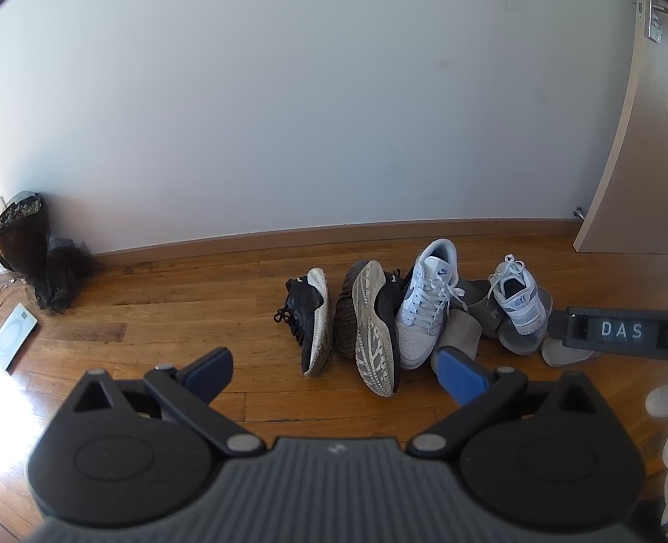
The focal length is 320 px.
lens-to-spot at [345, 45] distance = 0.54 m
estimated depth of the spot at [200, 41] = 0.50 m
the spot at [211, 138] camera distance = 0.67 m
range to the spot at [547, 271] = 0.80 m
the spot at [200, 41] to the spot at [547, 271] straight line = 1.08 m
